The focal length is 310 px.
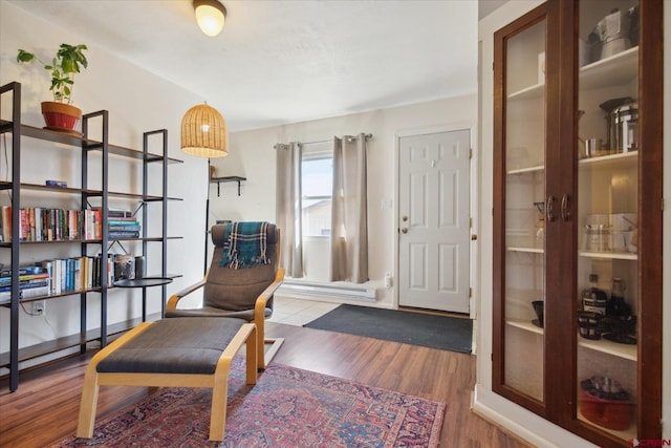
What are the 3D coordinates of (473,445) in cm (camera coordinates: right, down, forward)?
(61, 98, 137)

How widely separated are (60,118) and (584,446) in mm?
3280

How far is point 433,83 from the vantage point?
10.3 feet

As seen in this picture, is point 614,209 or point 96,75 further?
point 96,75

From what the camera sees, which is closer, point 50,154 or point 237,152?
point 50,154

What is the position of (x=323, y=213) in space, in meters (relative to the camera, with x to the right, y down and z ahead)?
(-0.16, -0.14, 4.19)

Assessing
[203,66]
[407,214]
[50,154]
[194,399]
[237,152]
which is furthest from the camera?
[237,152]

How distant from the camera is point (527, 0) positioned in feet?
4.68

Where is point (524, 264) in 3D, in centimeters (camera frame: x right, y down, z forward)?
(94, 20, 154)

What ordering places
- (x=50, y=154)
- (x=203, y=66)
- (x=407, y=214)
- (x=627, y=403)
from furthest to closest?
1. (x=407, y=214)
2. (x=203, y=66)
3. (x=50, y=154)
4. (x=627, y=403)

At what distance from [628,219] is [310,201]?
339cm

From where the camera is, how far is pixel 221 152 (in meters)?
2.56

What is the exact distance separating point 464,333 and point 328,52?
271cm

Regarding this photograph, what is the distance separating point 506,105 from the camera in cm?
154

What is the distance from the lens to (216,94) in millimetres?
3418

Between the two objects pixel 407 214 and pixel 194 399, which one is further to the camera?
pixel 407 214

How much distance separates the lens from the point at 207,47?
2496 mm

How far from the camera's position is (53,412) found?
1.61 m

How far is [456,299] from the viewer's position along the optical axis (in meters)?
3.42

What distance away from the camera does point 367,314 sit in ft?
11.3

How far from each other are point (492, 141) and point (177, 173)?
9.50ft

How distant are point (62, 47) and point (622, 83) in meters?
3.02

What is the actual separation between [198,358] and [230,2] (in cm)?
207
